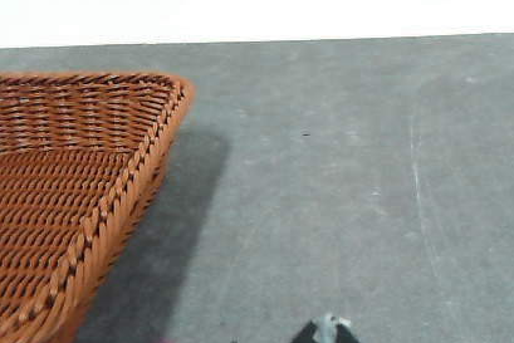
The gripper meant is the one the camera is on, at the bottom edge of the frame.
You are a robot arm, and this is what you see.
Question: How far the fingers are from the basket at column 38, row 220? Roughly is fine. Reply in plain English.
Answer: Something like 291mm.

